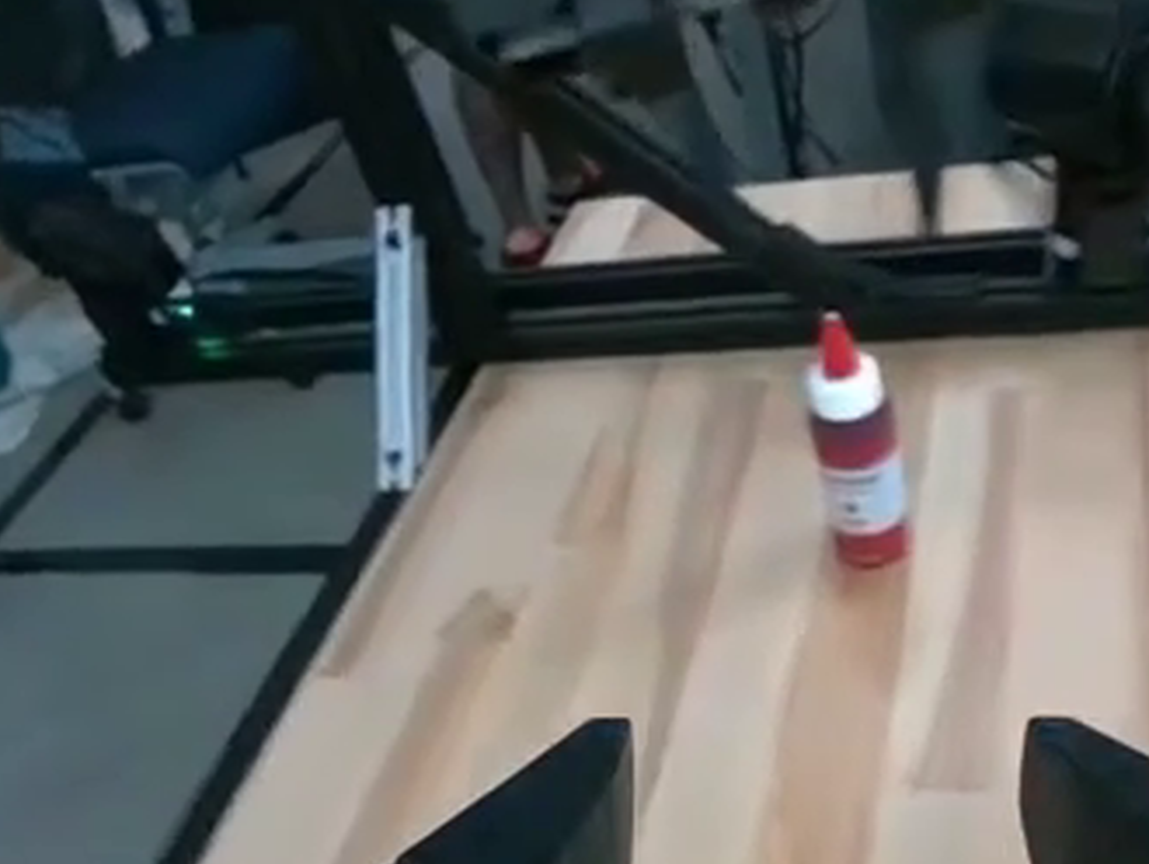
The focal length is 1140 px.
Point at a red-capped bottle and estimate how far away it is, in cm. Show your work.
Location: (854, 416)
Edges: (814, 447), (897, 432)
Apparent size = sqrt((897 - 814)^2 + (447 - 432)^2) = 84 px
Actual size ≈ 3.4 cm
Depth = focal length * actual size / apparent size = 1140 * 3.4 / 84 = 46.1 cm
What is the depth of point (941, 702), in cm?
44.5
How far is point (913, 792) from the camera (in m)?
0.420
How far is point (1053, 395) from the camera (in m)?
0.557
